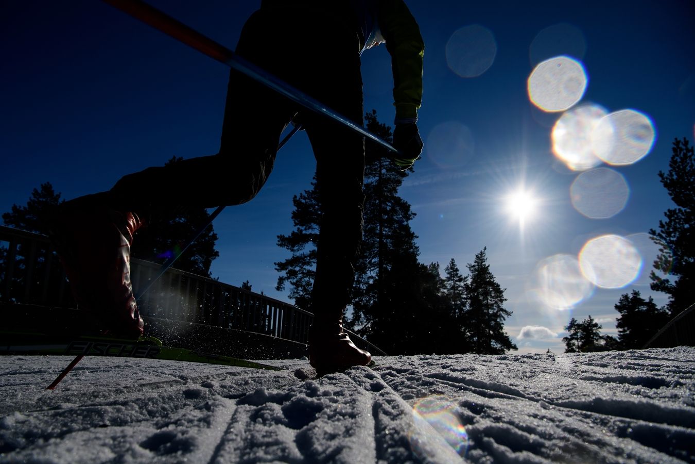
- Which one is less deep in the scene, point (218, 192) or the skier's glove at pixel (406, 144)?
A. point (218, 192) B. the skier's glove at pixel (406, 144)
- A. point (218, 192)
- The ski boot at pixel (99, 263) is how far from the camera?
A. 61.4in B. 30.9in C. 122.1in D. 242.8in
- B. 30.9in
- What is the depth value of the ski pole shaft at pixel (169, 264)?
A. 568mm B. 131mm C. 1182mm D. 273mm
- C. 1182mm
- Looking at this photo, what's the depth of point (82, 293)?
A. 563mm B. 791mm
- B. 791mm
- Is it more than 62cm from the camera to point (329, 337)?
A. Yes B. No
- A. Yes
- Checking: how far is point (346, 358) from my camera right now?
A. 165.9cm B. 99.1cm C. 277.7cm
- B. 99.1cm
